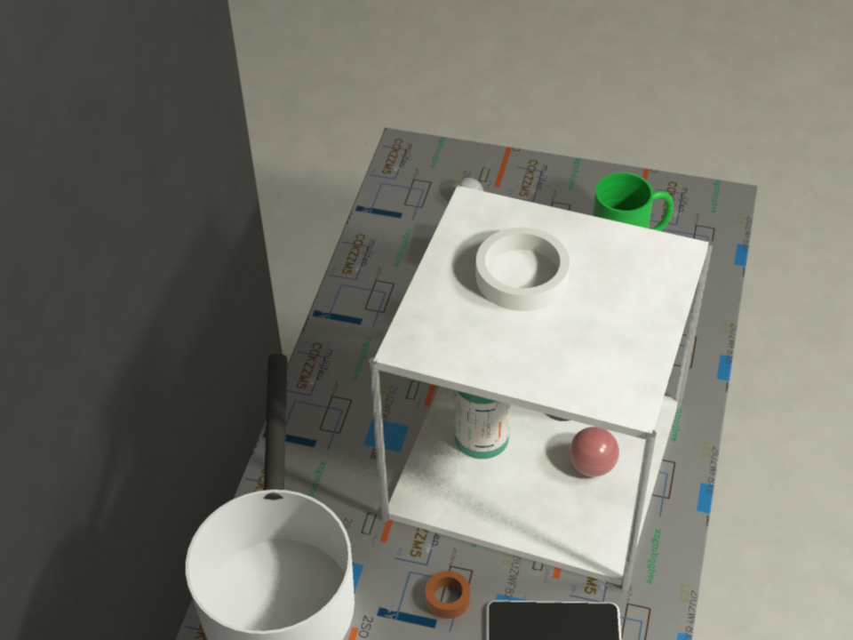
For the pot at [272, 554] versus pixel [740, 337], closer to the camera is the pot at [272, 554].
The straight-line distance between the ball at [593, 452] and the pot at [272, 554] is 37 cm.
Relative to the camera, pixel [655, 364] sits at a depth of 135 cm.
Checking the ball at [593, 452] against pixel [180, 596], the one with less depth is the ball at [593, 452].
